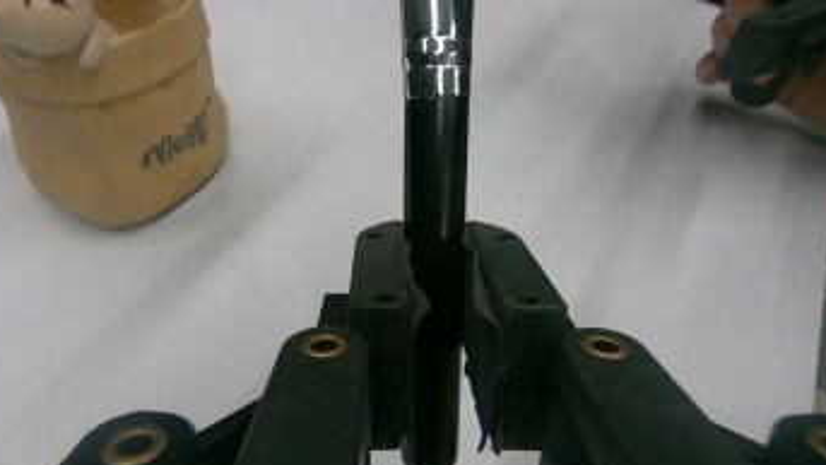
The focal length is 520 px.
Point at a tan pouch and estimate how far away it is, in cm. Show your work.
Position in the image: (119, 126)
Opposite edges: (12, 135), (215, 90)
Apparent span = √((215 - 12)² + (135 - 90)²) = 208 px
Actual span ≈ 7.6 cm
Distance = focal length · actual span / apparent span = 520 · 7.6 / 208 = 19.0 cm
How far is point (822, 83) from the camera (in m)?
0.277
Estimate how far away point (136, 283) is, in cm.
20.9
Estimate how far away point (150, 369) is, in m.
0.189
